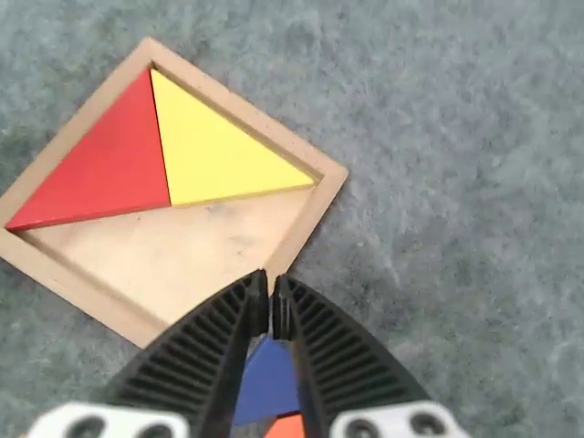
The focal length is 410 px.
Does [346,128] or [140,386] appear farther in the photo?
[346,128]

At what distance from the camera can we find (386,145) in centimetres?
22.5

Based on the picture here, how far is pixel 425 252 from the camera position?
21.6cm

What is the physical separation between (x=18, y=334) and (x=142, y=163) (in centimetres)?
9.3

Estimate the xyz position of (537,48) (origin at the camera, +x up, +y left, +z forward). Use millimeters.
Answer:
(100, -151, 250)

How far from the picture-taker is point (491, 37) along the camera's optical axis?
247mm

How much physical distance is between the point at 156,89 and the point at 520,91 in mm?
203

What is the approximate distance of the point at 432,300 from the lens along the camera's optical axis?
21.1 cm

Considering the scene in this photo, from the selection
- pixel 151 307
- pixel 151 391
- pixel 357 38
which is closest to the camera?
pixel 151 391

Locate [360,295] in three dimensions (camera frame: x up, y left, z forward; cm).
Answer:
(-4.0, -3.7, 20.7)

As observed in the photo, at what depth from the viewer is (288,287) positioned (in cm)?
12.0

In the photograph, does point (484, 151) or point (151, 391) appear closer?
point (151, 391)

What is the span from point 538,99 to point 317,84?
0.131 m

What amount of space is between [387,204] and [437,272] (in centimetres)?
4.3

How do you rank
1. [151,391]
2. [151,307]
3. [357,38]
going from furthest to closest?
1. [357,38]
2. [151,307]
3. [151,391]

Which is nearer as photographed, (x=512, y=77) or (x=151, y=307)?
(x=151, y=307)

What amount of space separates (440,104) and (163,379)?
20.8 cm

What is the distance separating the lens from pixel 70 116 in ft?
0.675

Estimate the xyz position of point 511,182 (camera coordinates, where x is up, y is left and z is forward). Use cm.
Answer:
(1.8, -12.3, 23.0)

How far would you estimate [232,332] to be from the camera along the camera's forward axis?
101mm

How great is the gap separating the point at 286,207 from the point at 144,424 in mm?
145

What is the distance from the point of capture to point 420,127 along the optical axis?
0.753 feet

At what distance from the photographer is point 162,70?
0.212 m
